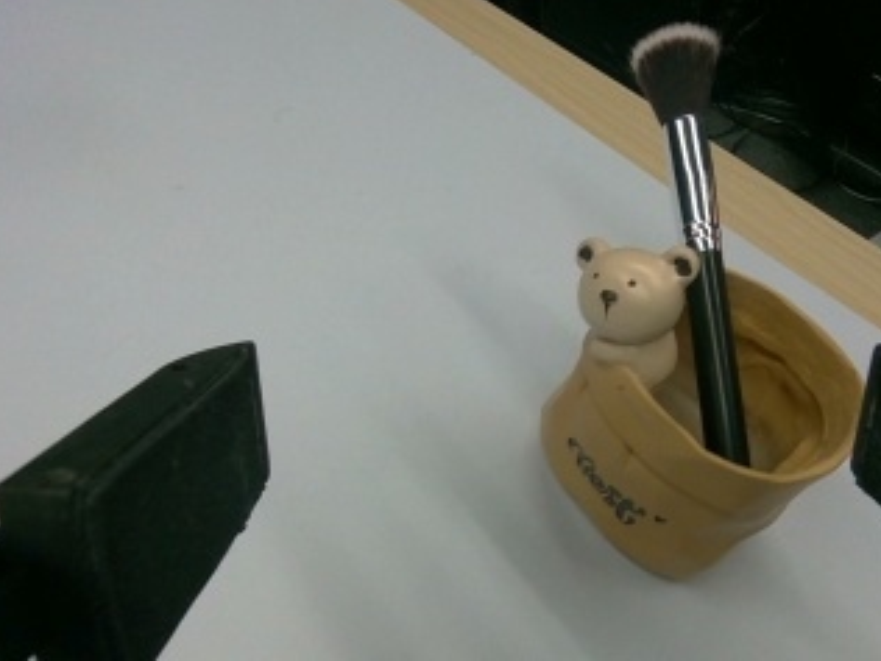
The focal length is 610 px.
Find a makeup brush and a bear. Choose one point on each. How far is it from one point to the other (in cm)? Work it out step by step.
Makeup brush: pixel (673, 54), depth ~ 19.4 cm
Bear: pixel (631, 283), depth ~ 15.1 cm
Gap across the image ~ 8.0 cm
Depth gap = 19.4 - 15.1 = 4.3 cm
Straight-line distance = sqrt(gap across the image**2 + depth gap**2) = sqrt(8.0**2 + 4.3**2) = 9.1 cm
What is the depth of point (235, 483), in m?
0.080
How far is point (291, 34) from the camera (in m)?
0.425
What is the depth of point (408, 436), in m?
0.228
